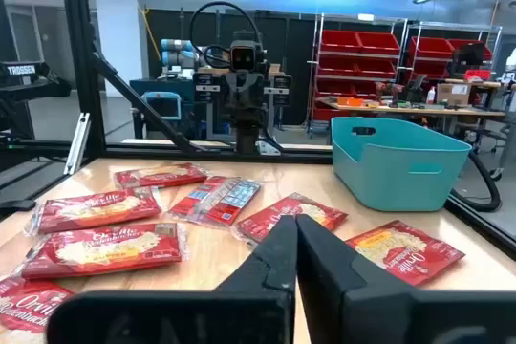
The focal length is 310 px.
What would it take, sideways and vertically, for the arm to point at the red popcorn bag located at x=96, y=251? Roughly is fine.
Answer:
Lining the jaws up with the red popcorn bag located at x=96, y=251 requires a translation of 21 centimetres left and 16 centimetres down.
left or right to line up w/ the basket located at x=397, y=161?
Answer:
The side of the gripper that the basket located at x=397, y=161 is on is the right.
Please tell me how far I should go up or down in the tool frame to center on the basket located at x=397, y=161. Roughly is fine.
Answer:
The TCP, moving up or down in the gripper frame to center on the basket located at x=397, y=161, needs to go 10 centimetres down.
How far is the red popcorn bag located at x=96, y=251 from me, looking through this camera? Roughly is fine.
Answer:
The estimated depth of the red popcorn bag located at x=96, y=251 from the camera is 37 centimetres.
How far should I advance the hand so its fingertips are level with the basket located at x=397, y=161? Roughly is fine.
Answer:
Projected onto the approach axis, the distance from the fingertips to the basket located at x=397, y=161 comes to 36 centimetres.
